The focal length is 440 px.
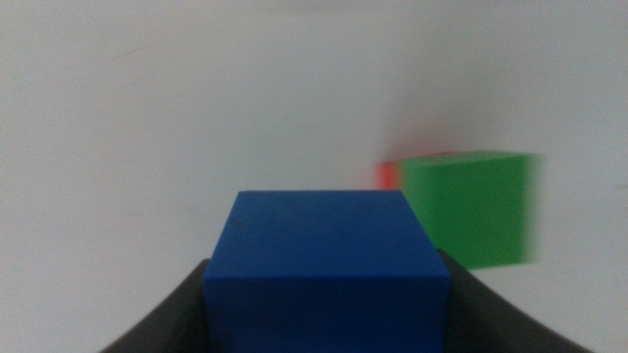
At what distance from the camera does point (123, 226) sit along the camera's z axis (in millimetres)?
295

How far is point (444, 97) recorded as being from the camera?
0.30 metres

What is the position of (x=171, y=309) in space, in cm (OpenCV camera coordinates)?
(-2.9, 2.7, 9.0)

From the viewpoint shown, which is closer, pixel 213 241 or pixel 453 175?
pixel 453 175

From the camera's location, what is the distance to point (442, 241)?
8.13 inches

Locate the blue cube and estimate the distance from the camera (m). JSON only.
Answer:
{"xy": [327, 265], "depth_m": 0.109}

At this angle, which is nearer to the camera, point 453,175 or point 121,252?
point 453,175

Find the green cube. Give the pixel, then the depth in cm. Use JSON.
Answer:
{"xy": [474, 208], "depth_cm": 20.6}

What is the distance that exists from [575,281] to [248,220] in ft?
0.91

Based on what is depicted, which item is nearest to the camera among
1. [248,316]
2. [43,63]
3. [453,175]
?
[248,316]

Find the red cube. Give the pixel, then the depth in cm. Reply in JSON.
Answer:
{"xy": [389, 176], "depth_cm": 28.2}

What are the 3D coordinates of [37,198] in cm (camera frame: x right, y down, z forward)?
(-17.7, 1.4, 28.6)

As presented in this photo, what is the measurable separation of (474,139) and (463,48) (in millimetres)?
61

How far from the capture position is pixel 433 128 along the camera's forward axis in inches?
11.78

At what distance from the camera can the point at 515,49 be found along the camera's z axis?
300 millimetres

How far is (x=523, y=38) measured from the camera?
11.82 inches

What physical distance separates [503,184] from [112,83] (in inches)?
9.27

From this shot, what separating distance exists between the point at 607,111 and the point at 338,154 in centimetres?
19.0

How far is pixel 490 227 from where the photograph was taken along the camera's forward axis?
0.679 ft

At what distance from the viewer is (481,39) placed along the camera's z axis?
0.979 feet
